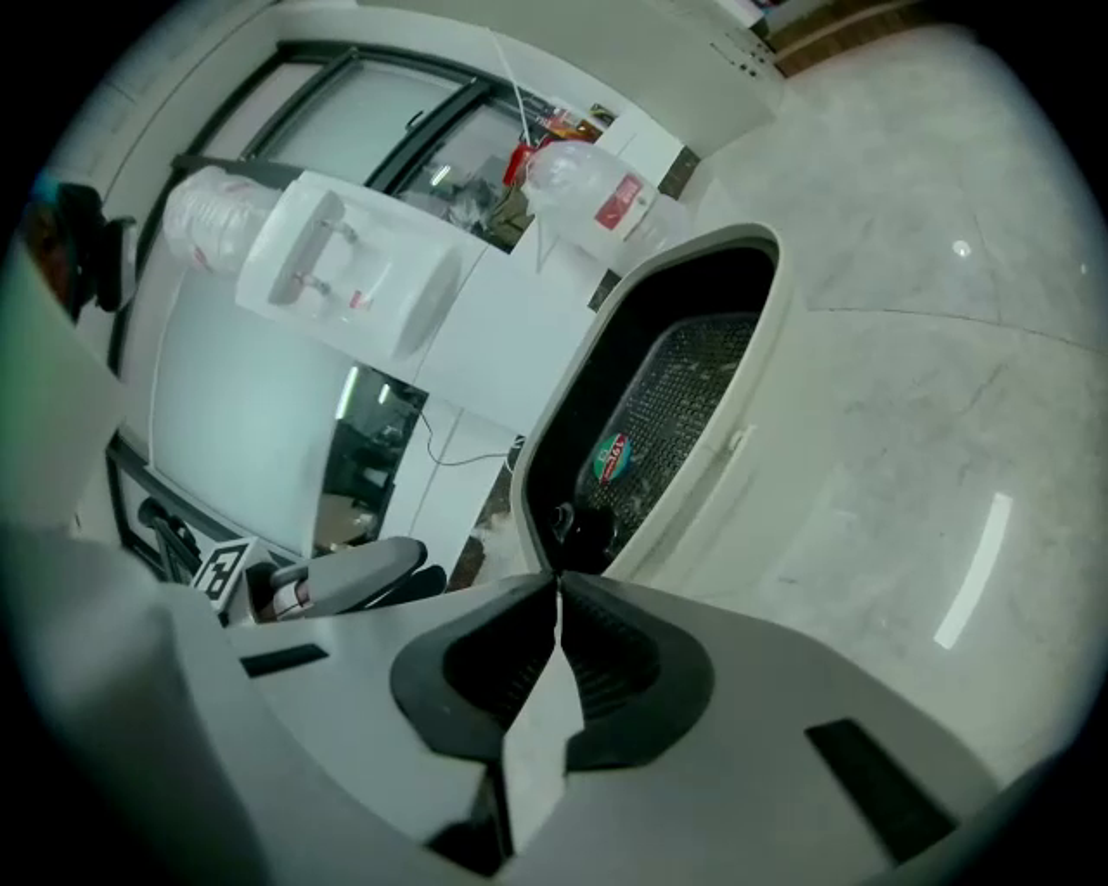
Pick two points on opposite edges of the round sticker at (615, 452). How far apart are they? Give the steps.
Physical size ≈ 5.2 cm
Endpoints: (600, 482), (624, 435)
Size in pixels = √((624 − 600)² + (482 − 435)²) = 53 px
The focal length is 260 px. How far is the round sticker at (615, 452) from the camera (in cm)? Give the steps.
Depth = focal length × physical size / size in pixels = 260 × 5.2 / 53 = 25.5 cm
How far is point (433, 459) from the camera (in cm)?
74.9
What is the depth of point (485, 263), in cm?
40.6
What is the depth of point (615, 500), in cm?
23.5
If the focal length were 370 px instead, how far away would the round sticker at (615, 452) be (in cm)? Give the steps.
Depth = focal length × physical size / size in pixels = 370 × 5.2 / 53 = 36.3 cm
